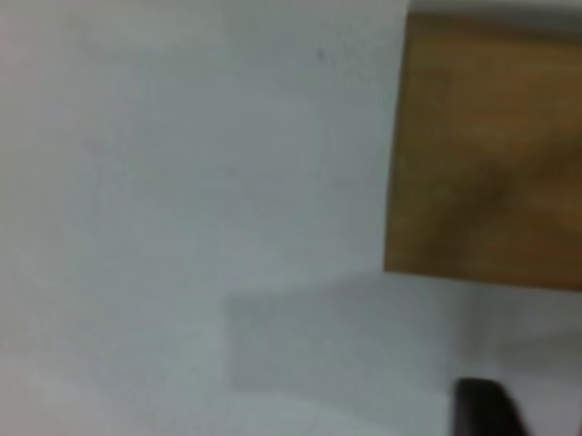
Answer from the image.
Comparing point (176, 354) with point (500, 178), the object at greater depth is point (176, 354).
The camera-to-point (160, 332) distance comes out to 16.7 centimetres.
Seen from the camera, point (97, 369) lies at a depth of 17.2 centimetres.
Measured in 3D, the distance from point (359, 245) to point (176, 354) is 5.0 centimetres.
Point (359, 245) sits 15.3 centimetres from the camera.
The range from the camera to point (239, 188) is 15.1 centimetres.
